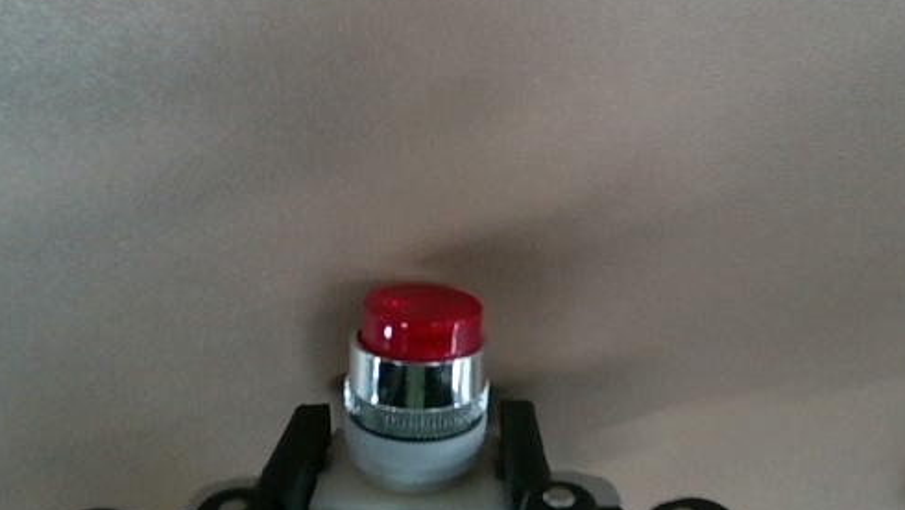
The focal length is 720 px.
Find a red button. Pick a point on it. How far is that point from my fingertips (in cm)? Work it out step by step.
Where the fingertips would meet: at (415, 443), depth ≈ 16.4 cm
Red button: at (414, 322), depth ≈ 13.3 cm
Ahead = object depth - fingertip depth = 13.3 - 16.4 = -3.1 cm
Right of the fingertips ≈ 0.2 cm
Down from the fingertips ≈ -3.4 cm
Distance = √(ahead² + right² + down²) = √((-3.1)² + 0.2² + (-3.4)²) = 4.6 cm
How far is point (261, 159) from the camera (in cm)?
13.9
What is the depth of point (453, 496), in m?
0.136
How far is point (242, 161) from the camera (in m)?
0.139
